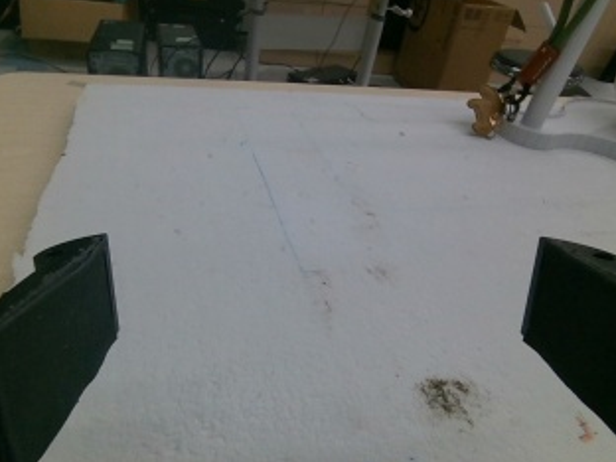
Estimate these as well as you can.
the brown stain at (449, 395) further than 0.36 meters from cam
[A] No
[B] Yes
A
Between pixel (79, 235) and pixel (405, 77), what's closest to the camera?
[A] pixel (405, 77)
[B] pixel (79, 235)
B
How far back from the lens is pixel (308, 281)?
[A] 0.12 meters
[B] 0.22 meters
B
Need depth of pixel (457, 54) from the camera.
[A] 2.12 meters
[B] 12.99 meters
[C] 7.10 meters
[D] 3.88 meters
A
Pixel (77, 125) is how far from the camera?
[A] 0.66 meters
[B] 0.15 meters
[C] 0.31 meters
[D] 0.07 meters
C
Please determine whether pixel (332, 32) is closer to the camera than pixel (504, 186).
[A] No
[B] Yes
A
